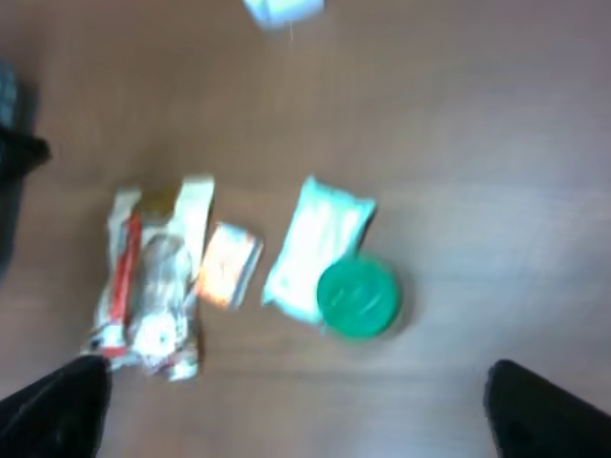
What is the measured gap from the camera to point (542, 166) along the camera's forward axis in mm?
364

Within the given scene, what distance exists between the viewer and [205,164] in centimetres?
50.7

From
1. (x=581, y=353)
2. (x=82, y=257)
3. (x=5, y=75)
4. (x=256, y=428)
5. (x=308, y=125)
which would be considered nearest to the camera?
(x=581, y=353)

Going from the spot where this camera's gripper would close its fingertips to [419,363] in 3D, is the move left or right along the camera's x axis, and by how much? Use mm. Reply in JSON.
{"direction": "right", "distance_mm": 104}

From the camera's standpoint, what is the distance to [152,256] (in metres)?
0.484

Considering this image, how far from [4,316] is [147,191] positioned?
30.7 cm

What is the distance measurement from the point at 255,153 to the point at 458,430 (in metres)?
0.348

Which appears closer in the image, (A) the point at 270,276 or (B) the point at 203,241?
(A) the point at 270,276

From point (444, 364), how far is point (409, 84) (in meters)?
0.276

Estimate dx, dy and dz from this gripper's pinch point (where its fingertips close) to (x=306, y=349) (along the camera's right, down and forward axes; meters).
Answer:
(0.002, 0.087, 0.323)

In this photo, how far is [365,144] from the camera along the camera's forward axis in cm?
43.1

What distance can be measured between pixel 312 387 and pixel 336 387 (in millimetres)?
25

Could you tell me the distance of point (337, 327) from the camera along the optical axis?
1.070ft

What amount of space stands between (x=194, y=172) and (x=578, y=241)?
0.411 m

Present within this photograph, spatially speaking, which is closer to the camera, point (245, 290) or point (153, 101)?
point (245, 290)

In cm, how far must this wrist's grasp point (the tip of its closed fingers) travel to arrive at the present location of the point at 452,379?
31.3

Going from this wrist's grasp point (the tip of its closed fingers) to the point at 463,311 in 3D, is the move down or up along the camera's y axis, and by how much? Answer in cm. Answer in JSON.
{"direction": "down", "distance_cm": 3.9}

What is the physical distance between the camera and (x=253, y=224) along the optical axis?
0.466 metres

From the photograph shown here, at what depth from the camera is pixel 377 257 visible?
0.407 m

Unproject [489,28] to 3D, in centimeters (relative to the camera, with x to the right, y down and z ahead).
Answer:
(18.0, -19.7, 40.3)

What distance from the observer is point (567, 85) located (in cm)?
36.8

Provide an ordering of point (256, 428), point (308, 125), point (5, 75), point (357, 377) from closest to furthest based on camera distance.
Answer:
1. point (357, 377)
2. point (256, 428)
3. point (308, 125)
4. point (5, 75)

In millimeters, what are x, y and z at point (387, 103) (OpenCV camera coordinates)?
(85, -131, 430)

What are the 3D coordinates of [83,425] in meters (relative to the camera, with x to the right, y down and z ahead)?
(-0.046, 0.041, 0.084)

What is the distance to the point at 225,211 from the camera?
484mm

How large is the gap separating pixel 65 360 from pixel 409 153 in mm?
507

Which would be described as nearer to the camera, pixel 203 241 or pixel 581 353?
pixel 581 353
